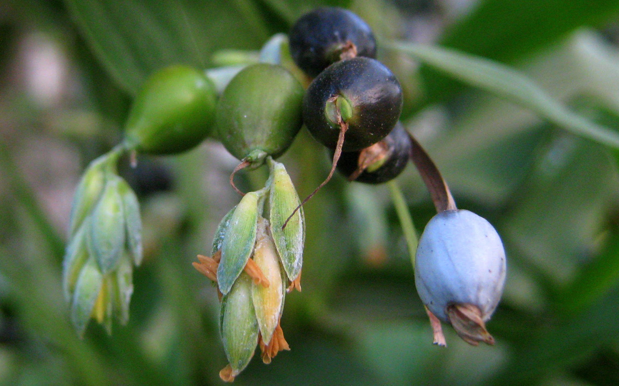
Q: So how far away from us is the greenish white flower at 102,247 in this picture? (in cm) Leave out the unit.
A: 7.3
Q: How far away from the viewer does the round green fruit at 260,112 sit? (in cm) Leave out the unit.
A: 6.8
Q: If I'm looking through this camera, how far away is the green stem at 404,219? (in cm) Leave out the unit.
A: 7.6
